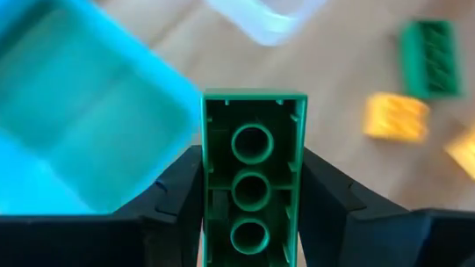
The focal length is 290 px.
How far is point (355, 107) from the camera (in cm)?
23.5
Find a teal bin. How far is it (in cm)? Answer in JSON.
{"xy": [70, 111], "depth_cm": 23.6}
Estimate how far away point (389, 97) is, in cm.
21.9
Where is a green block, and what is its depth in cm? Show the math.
Pixel: (253, 118)
Endpoints: (205, 178), (299, 178)
Size in pixels = 299 - 205 = 94 px
Physical size ≈ 2.9 cm
Distance = focal length · physical size / size in pixels = 290 · 2.9 / 94 = 8.9 cm
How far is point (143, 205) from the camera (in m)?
0.062
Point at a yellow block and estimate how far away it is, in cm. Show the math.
Pixel: (396, 112)
Endpoints: (394, 139), (399, 96)
Size in pixels = √((399 - 394)² + (139 - 96)²) = 43 px
Physical size ≈ 3.3 cm
Distance = focal length · physical size / size in pixels = 290 · 3.3 / 43 = 22.3 cm
